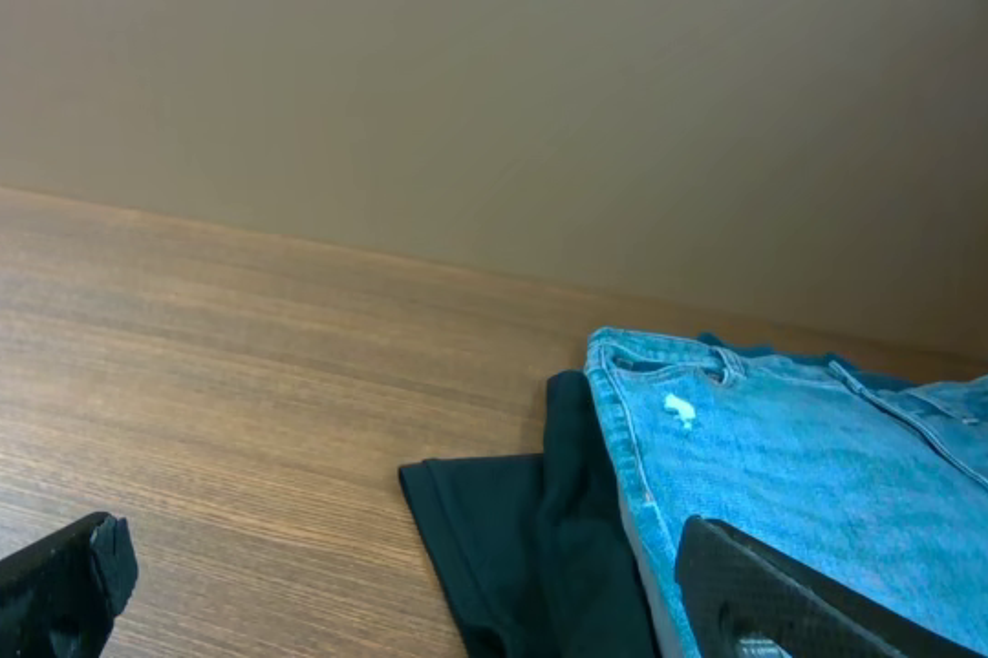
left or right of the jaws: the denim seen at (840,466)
That's right.
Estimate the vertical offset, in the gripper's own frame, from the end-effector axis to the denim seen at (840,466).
You'd move 13.8 centimetres down.
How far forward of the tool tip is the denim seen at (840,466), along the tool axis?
About 19.9 centimetres along the axis.
